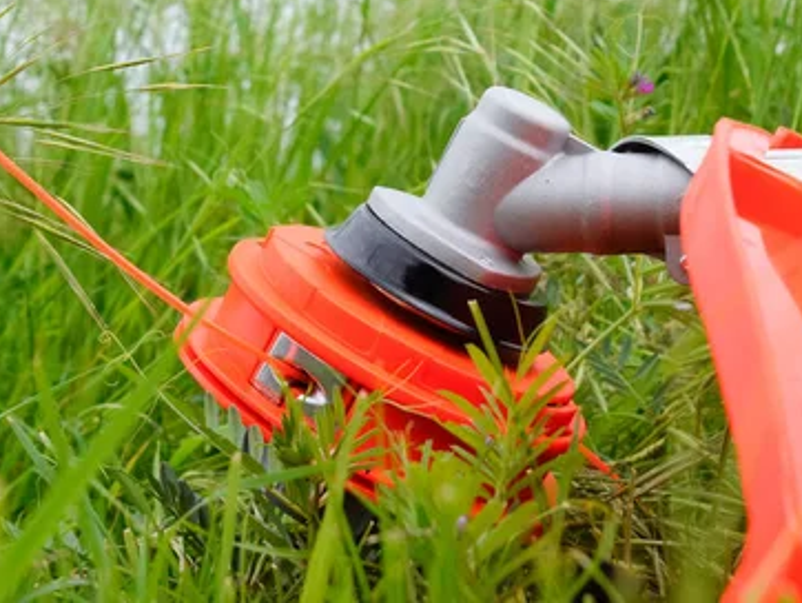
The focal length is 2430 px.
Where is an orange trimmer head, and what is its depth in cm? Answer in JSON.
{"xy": [346, 355], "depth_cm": 67.9}
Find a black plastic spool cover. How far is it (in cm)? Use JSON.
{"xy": [433, 287], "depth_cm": 69.5}
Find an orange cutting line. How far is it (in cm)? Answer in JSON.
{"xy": [109, 249], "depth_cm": 72.9}
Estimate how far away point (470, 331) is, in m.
0.69
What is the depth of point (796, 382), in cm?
56.4
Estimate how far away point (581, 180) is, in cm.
69.6
